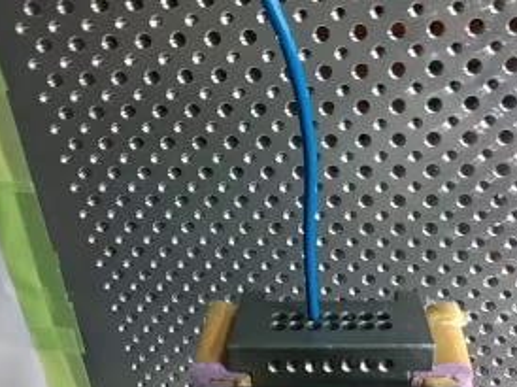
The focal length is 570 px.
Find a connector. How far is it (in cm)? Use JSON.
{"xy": [331, 350], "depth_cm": 10.9}
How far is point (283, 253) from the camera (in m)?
0.388
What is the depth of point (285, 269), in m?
0.391
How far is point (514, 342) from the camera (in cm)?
40.1
